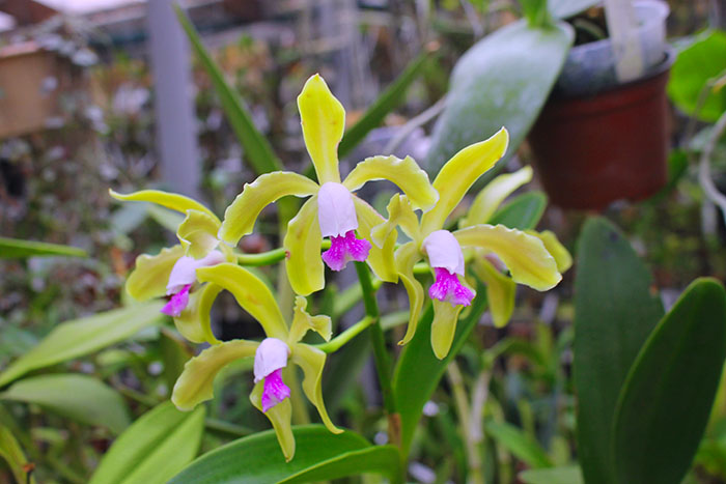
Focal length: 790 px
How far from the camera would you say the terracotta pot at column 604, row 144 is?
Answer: The terracotta pot at column 604, row 144 is at a depth of 65.5 cm.
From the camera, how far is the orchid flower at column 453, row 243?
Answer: In this image, the depth of the orchid flower at column 453, row 243 is roughly 40.2 cm.
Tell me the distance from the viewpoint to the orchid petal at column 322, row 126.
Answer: Measured from the camera, the orchid petal at column 322, row 126 is 40.3 cm away.
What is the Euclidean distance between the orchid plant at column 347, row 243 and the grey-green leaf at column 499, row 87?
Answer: The vector from the orchid plant at column 347, row 243 to the grey-green leaf at column 499, row 87 has a length of 24.7 cm.
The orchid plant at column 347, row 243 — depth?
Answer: The camera sees the orchid plant at column 347, row 243 at a depth of 38.6 cm.
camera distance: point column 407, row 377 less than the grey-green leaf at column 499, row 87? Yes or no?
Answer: yes
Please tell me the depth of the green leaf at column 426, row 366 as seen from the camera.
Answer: In camera coordinates, the green leaf at column 426, row 366 has a depth of 48.2 cm.
